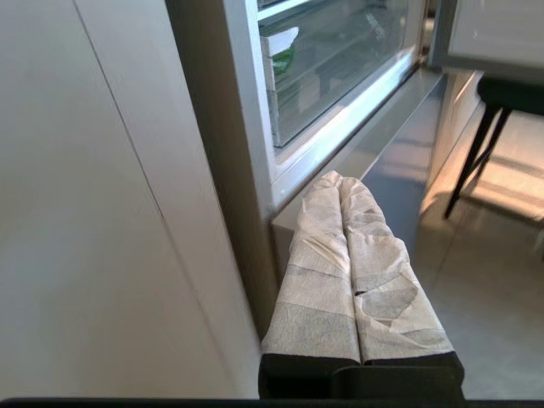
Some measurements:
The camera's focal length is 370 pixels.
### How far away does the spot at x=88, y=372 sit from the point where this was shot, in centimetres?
34.5 cm

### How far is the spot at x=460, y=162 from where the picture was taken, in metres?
1.657 m

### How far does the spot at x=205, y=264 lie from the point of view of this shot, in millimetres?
376 mm

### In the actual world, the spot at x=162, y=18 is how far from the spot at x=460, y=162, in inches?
66.9 in

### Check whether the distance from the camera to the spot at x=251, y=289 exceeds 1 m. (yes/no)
no

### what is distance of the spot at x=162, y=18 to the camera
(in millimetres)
248 mm

